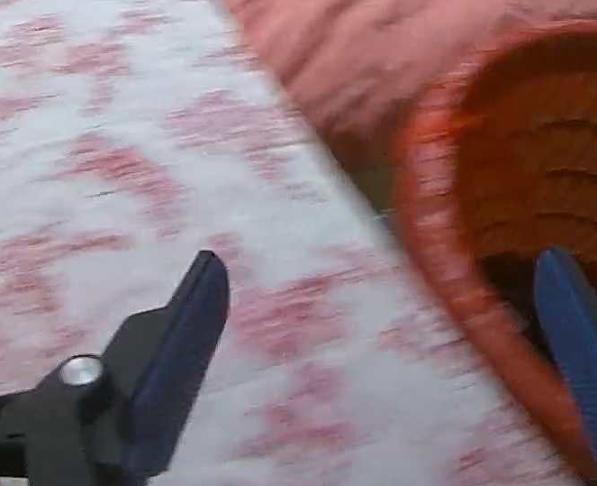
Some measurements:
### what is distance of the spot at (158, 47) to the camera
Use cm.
26.2 centimetres

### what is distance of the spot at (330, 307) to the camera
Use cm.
18.6 centimetres

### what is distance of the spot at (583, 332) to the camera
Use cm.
8.8 centimetres

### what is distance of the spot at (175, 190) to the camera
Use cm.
21.3 centimetres

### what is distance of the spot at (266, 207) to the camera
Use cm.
20.8 centimetres

